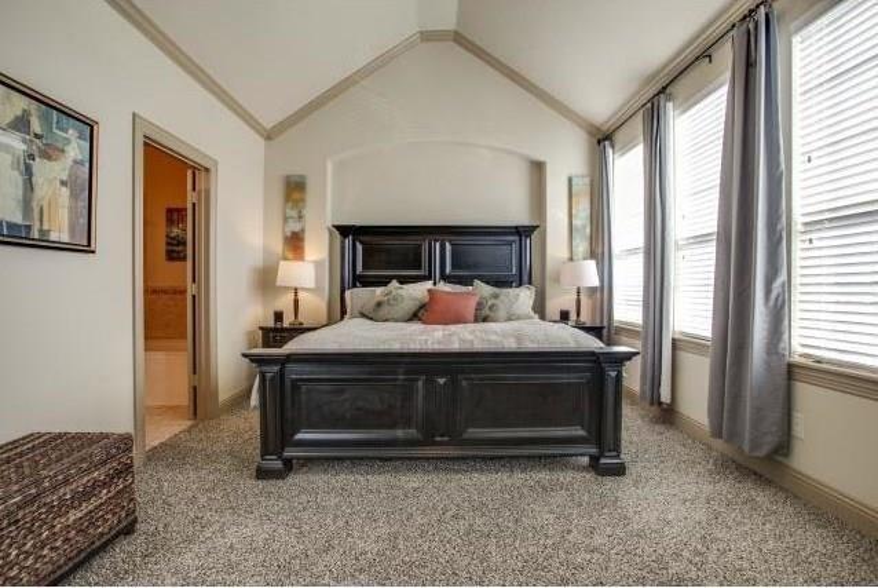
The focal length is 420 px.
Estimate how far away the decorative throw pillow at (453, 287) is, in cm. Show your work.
Opposite edges: (435, 284), (471, 290)
Physical size ≈ 36.7 cm
Apparent size = √((471 − 435)² + (290 − 284)²) = 36 px
Depth = focal length × physical size ÷ apparent size = 420 × 36.7 ÷ 36 = 428.2 cm
